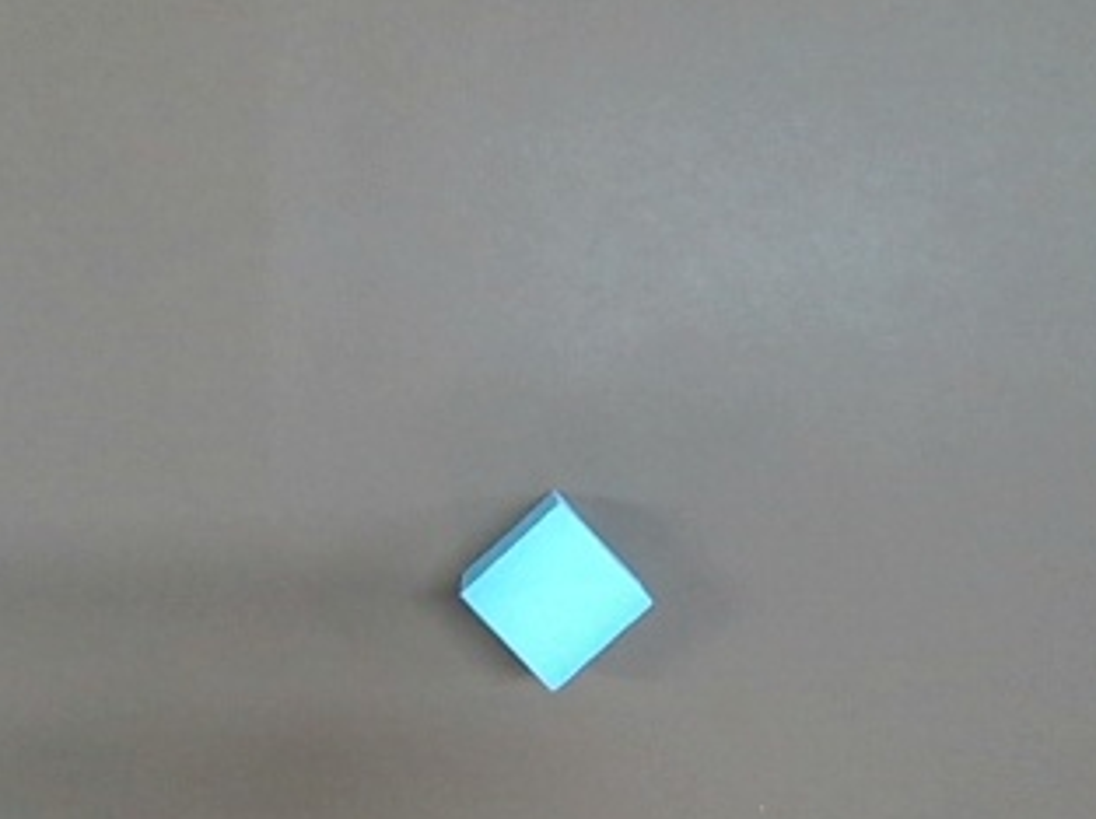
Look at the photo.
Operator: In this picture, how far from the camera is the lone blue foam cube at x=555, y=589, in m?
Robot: The lone blue foam cube at x=555, y=589 sits about 0.591 metres away.
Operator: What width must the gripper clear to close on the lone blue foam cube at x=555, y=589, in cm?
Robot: Probably around 6.4 centimetres.
